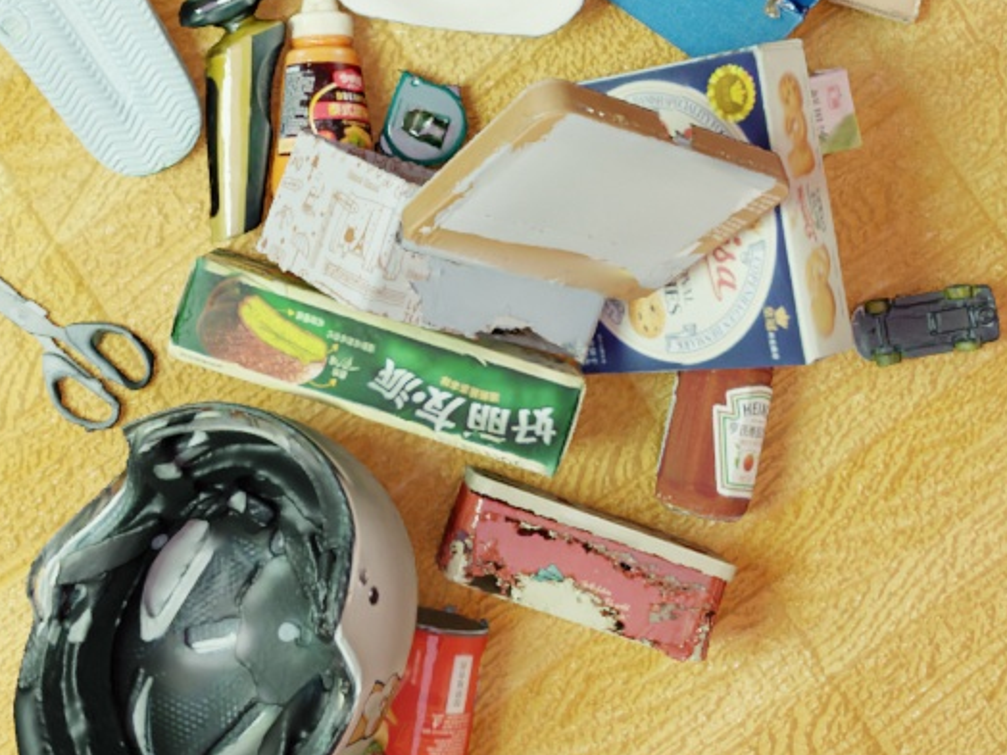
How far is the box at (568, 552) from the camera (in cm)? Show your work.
Edges: (449, 519), (714, 612)
True size ≈ 17.0 cm
Apparent size = √((714 - 449)² + (612 - 519)²) = 281 px
Focal length ≈ 1760 px
Distance = focal length × true size / apparent size = 1760 × 17.0 / 281 = 106.5 cm
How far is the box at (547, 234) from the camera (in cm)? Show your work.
Edges: (360, 271), (787, 174)
True size ≈ 24.2 cm
Apparent size = √((787 - 360)² + (271 - 174)²) = 438 px
Distance = focal length × true size / apparent size = 1760 × 24.2 / 438 = 97.2 cm
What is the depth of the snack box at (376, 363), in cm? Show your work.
Edges: (179, 300), (575, 428)
True size ≈ 25.0 cm
Apparent size = √((575 - 179)² + (428 - 300)²) = 416 px
Distance = focal length × true size / apparent size = 1760 × 25.0 / 416 = 105.8 cm
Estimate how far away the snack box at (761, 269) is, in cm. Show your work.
Edges: (719, 53), (717, 370)
True size ≈ 18.7 cm
Apparent size = √((719 - 717)² + (370 - 53)²) = 317 px
Distance = focal length × true size / apparent size = 1760 × 18.7 / 317 = 103.8 cm
